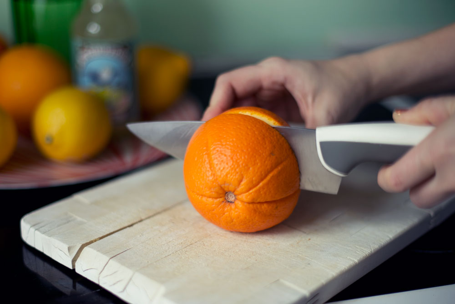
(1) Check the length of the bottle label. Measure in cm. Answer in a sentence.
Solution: The object referred to as the bottle label is roughly 9.2 centimetres long.
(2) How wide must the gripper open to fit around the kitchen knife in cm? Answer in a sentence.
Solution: The width of the kitchen knife is 4.0 centimetres.
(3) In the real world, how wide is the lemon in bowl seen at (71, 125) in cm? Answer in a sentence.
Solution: Width-wise, the lemon in bowl seen at (71, 125) comes in at 6.7 centimetres.
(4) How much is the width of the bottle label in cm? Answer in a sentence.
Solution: Side to side, the width of the bottle label is about 5.7 centimetres.
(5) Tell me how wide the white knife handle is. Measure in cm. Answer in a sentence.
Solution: The white knife handle measures 2.4 centimetres across.
